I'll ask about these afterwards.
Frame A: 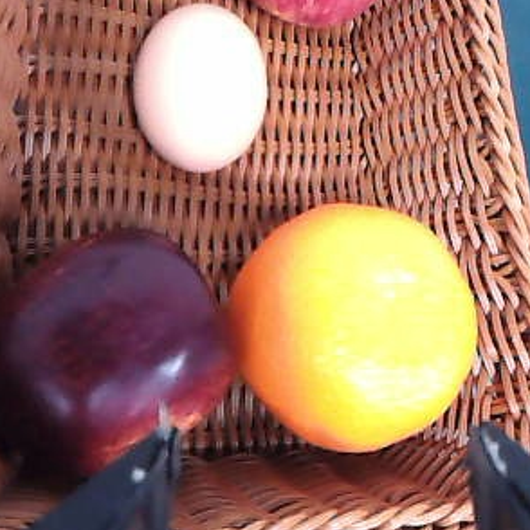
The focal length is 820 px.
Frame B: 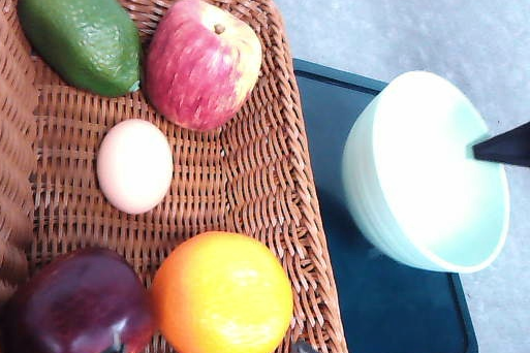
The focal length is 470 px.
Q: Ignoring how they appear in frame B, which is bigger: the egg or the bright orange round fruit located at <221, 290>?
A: The bright orange round fruit.
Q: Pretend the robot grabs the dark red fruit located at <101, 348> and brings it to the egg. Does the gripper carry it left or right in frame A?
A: Right.
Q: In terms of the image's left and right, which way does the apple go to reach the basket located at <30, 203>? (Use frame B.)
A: Left.
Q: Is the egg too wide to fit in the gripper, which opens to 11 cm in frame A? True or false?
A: False.
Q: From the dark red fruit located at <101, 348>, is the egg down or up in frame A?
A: Up.
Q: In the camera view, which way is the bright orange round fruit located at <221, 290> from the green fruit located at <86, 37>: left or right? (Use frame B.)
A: Right.
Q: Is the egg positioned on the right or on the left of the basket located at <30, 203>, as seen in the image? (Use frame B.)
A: Right.
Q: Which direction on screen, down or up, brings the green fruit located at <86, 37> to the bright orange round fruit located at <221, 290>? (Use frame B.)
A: Down.
